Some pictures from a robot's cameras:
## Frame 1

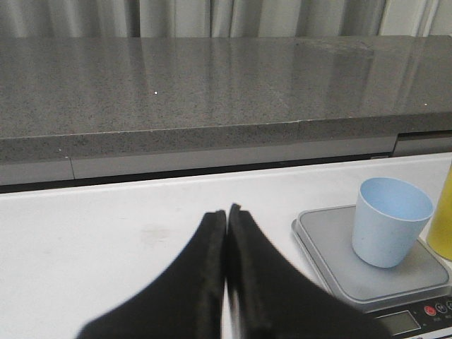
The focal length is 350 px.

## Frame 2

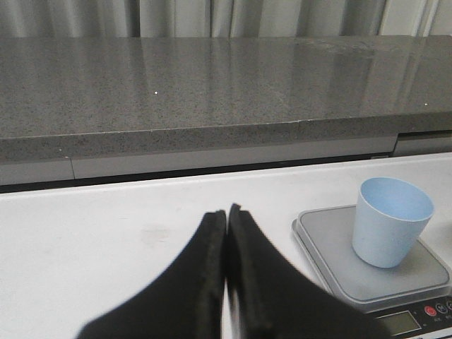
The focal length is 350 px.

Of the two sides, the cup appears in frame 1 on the right.
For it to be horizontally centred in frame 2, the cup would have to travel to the left.
